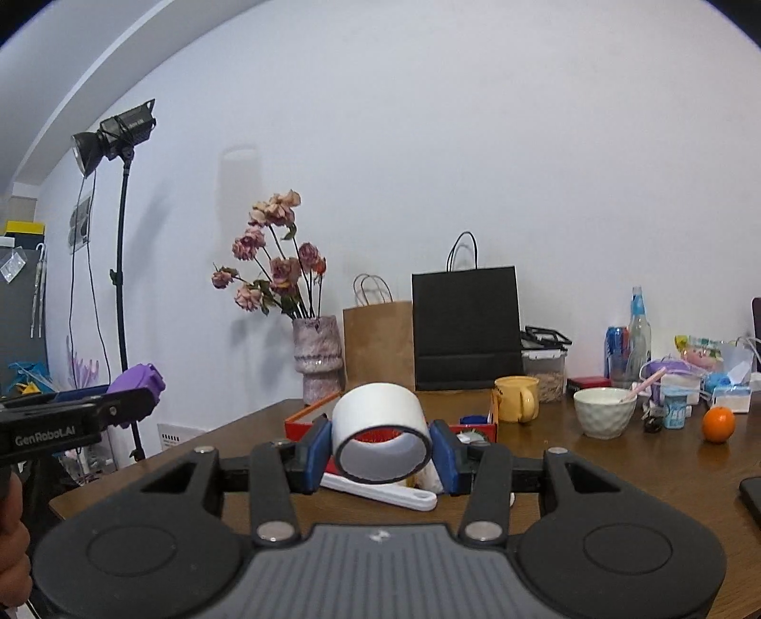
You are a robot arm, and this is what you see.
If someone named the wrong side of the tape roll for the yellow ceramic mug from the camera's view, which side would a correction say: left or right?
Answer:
Right.
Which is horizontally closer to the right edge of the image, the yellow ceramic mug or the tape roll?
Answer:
The yellow ceramic mug.
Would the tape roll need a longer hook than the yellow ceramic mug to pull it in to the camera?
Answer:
No.
